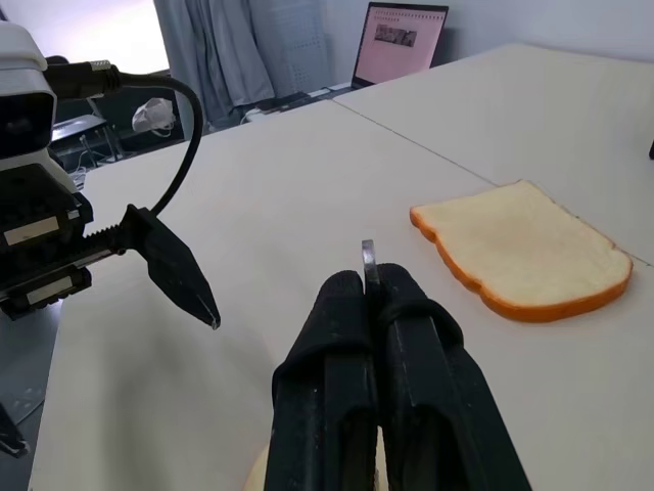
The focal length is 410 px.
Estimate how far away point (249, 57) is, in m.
1.268
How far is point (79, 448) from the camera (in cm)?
22.1
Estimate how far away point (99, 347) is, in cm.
28.1
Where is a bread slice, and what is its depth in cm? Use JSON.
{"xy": [539, 265], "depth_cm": 26.1}
